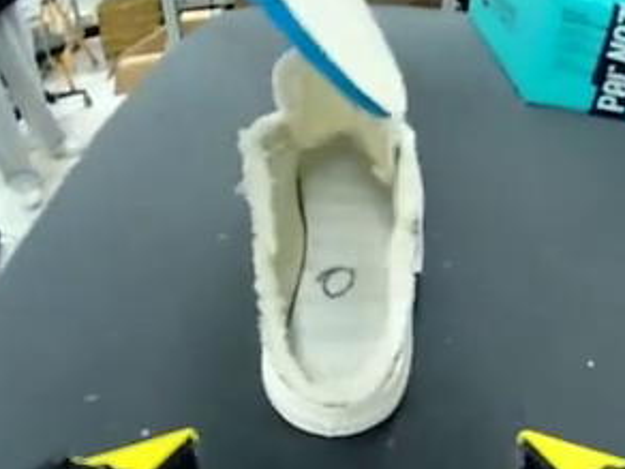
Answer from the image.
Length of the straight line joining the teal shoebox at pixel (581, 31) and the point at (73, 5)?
348.8 centimetres
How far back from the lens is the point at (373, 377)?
19.7 centimetres
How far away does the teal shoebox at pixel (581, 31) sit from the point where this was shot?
38.0 centimetres
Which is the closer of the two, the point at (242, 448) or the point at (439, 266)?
the point at (242, 448)
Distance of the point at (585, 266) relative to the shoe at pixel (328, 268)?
18.8 centimetres
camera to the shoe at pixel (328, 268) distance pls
27.8 centimetres
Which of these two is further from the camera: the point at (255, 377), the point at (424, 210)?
the point at (424, 210)
